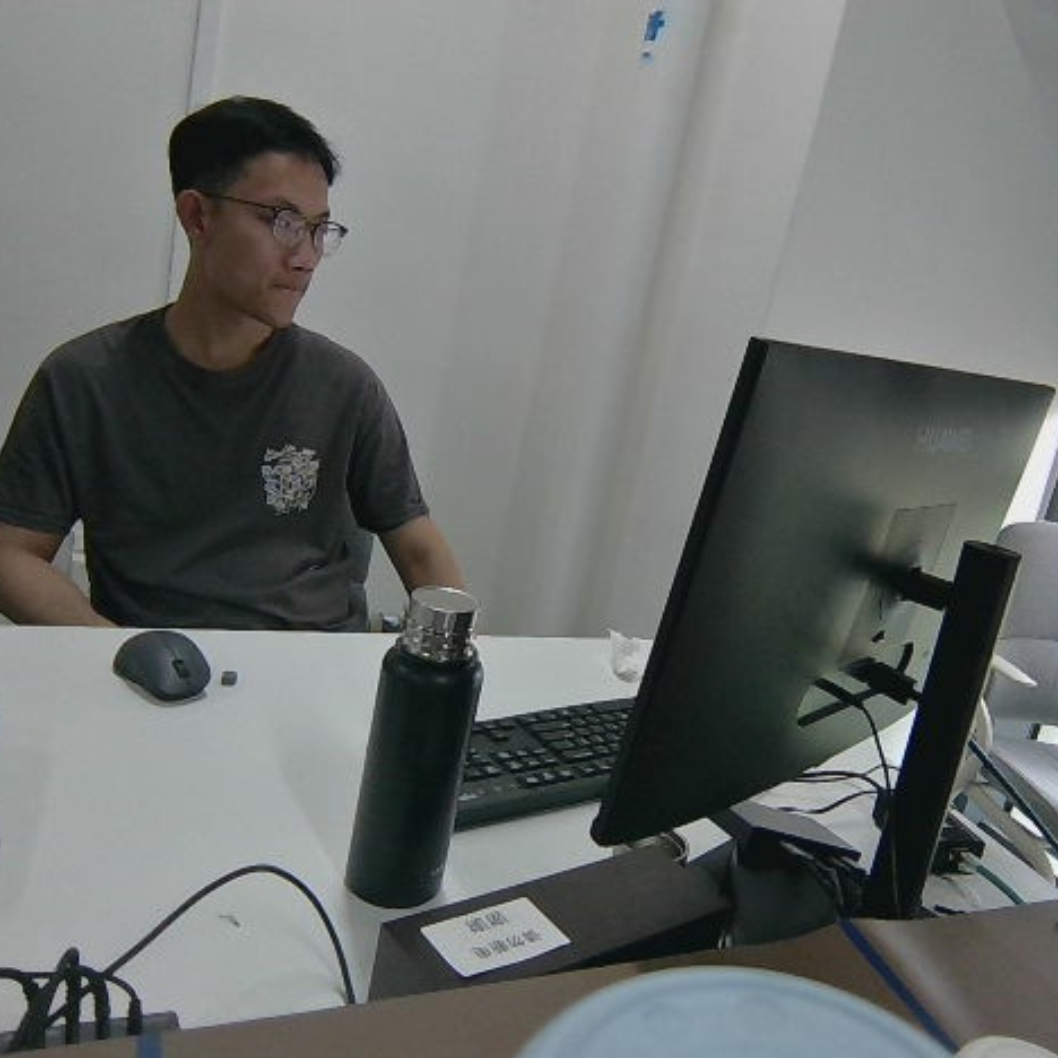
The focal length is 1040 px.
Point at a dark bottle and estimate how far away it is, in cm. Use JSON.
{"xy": [428, 688], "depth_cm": 69.9}
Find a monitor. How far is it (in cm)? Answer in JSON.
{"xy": [855, 473], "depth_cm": 66.1}
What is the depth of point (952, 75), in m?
1.959
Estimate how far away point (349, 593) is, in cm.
154.9
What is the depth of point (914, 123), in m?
1.952
